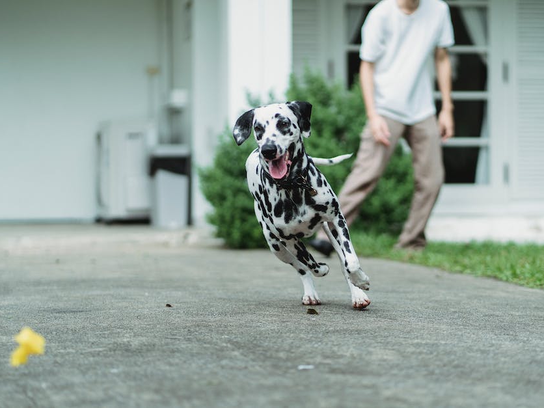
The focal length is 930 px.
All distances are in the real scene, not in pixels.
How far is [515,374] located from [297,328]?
981mm

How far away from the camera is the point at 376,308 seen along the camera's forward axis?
4033 millimetres

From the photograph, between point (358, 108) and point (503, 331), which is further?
point (358, 108)

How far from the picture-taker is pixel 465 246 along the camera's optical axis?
7.13m

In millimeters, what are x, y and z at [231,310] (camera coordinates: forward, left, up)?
(3960, 169, -452)

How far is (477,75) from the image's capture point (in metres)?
9.51

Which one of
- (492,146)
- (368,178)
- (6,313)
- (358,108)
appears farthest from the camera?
(492,146)

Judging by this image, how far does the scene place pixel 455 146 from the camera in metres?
9.47

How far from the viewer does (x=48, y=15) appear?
11.1 meters

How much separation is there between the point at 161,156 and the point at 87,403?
302 inches

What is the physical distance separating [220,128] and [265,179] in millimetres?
5653

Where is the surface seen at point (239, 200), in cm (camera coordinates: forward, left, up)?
(747, 26, 3)

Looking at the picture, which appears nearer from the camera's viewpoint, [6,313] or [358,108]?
[6,313]

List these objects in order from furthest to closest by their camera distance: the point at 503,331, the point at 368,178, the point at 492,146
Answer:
the point at 492,146 → the point at 368,178 → the point at 503,331

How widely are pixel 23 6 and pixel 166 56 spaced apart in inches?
69.7

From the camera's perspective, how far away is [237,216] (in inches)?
295

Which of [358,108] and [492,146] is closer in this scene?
[358,108]

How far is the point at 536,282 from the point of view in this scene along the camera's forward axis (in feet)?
16.7

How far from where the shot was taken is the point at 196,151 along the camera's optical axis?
988cm

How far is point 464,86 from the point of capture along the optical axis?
9.51m

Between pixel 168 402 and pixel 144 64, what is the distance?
30.6ft

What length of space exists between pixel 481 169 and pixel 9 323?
6.61 meters

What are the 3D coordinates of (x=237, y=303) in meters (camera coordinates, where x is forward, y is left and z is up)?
(4.22, 0.16, -0.45)
